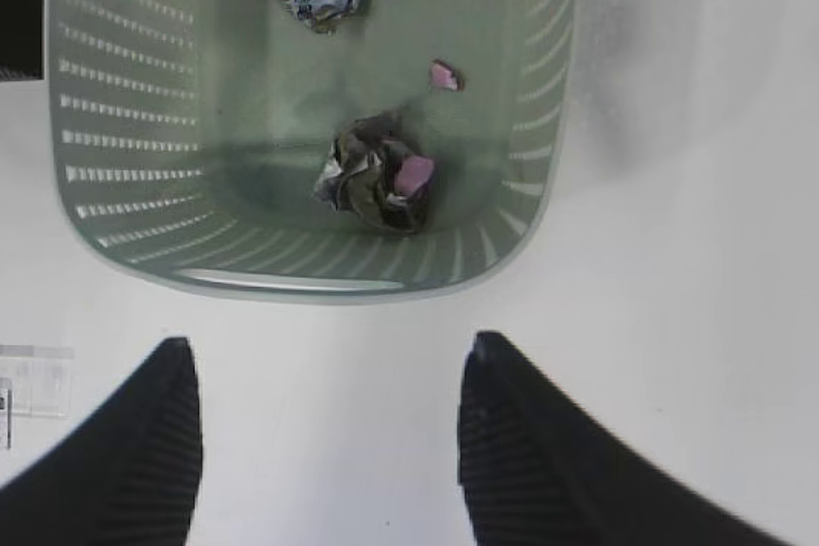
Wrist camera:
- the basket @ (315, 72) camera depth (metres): 0.305
